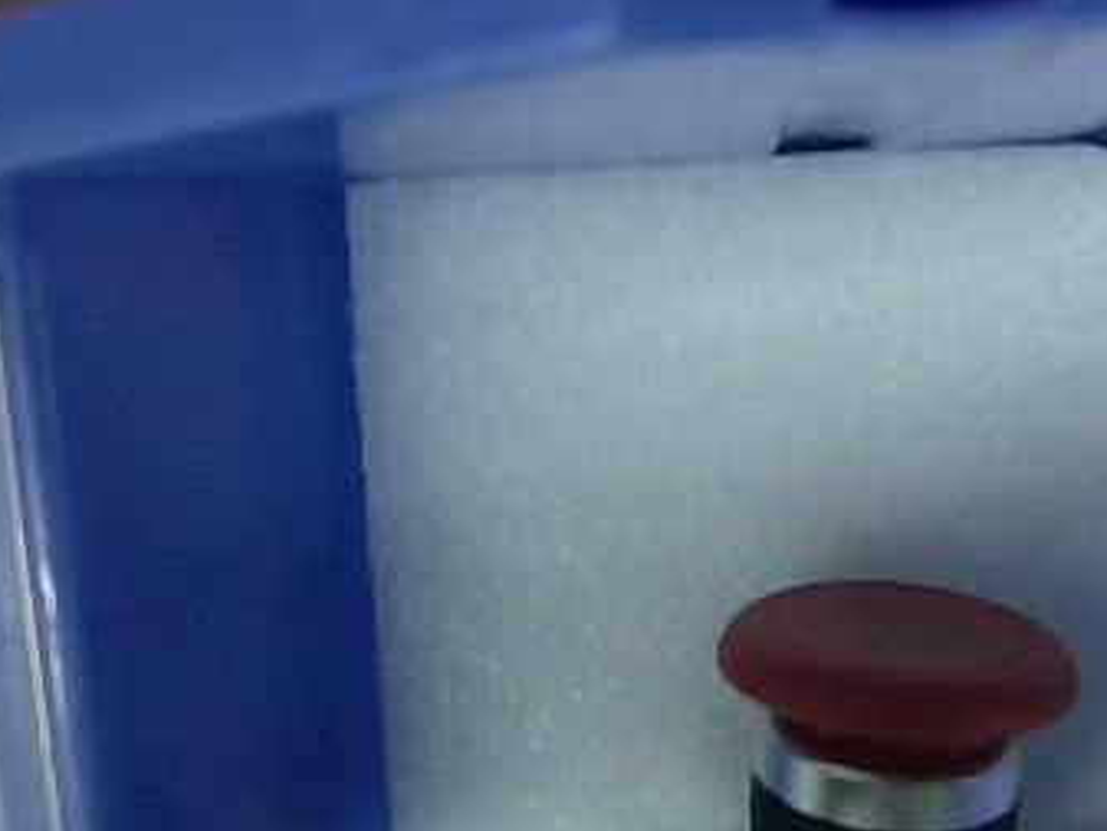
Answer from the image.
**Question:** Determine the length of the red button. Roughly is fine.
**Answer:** about 38 millimeters

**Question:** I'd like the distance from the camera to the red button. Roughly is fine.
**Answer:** about 158 millimeters

